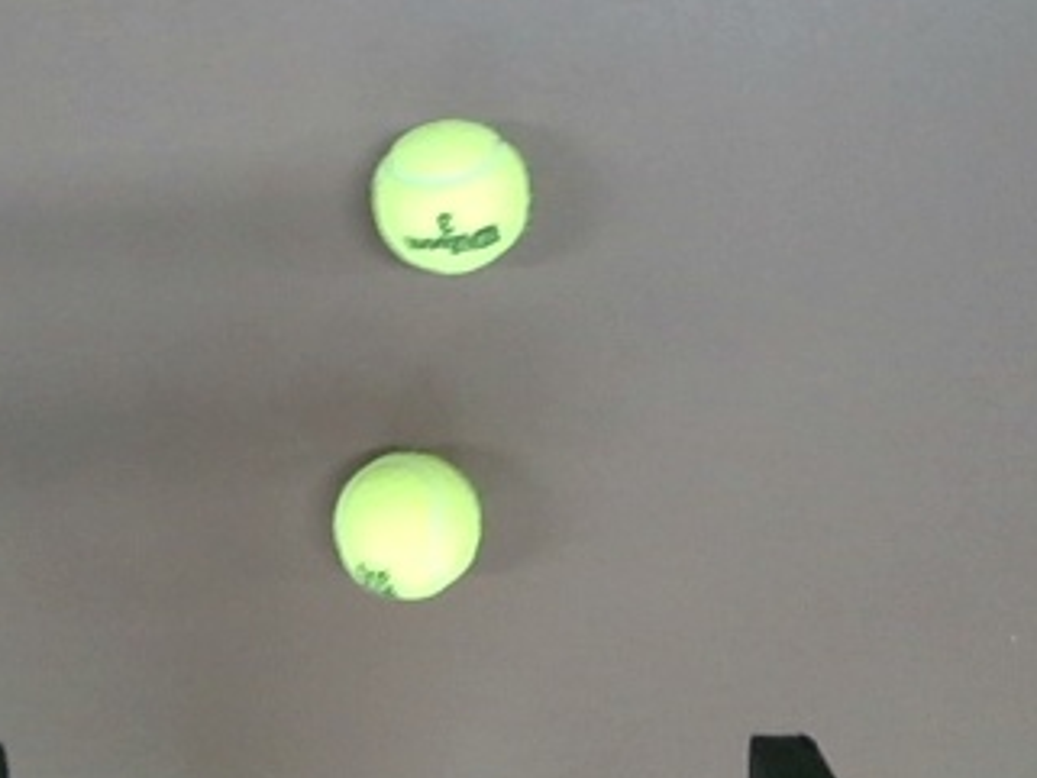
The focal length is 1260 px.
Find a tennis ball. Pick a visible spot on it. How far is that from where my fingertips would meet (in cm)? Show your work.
Where the fingertips would meet: pixel (380, 760), depth ≈ 16.4 cm
Tennis ball: pixel (450, 179), depth ≈ 52.3 cm
Forward = object depth - fingertip depth = 52.3 - 16.4 = 35.9 cm
Right of the fingertips ≈ 0.6 cm
Down from the fingertips ≈ -11.2 cm
Total distance = √(forward² + right² + down²) = √(35.9² + 0.6² + (-11.2)²) = 37.6 cm
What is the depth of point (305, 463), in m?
0.616
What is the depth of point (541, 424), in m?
0.609
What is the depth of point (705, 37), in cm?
56.3
